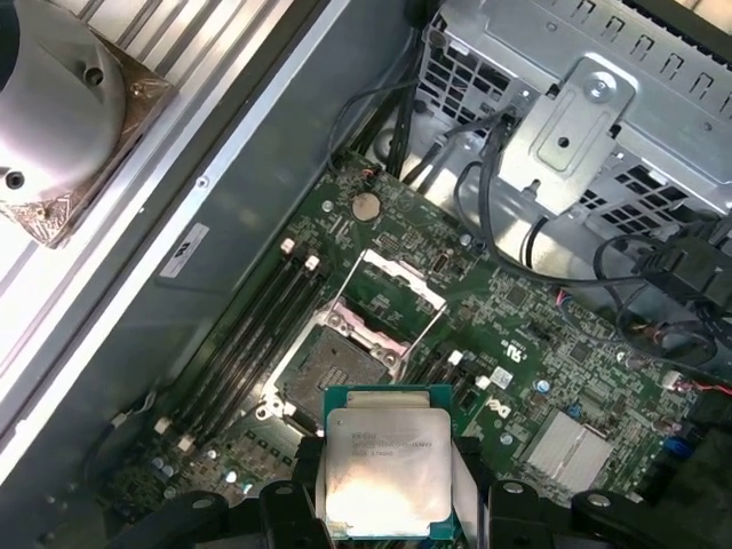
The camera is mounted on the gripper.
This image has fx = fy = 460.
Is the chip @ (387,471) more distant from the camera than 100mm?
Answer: Yes.
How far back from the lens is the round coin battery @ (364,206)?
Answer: 320mm.
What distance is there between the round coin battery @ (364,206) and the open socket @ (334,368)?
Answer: 115mm.
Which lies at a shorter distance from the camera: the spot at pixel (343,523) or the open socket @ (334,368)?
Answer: The spot at pixel (343,523).
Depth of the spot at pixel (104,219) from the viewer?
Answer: 351mm.
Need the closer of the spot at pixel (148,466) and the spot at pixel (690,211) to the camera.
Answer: The spot at pixel (690,211).
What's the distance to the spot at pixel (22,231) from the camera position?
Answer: 356mm.
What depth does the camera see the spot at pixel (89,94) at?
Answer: 311mm.
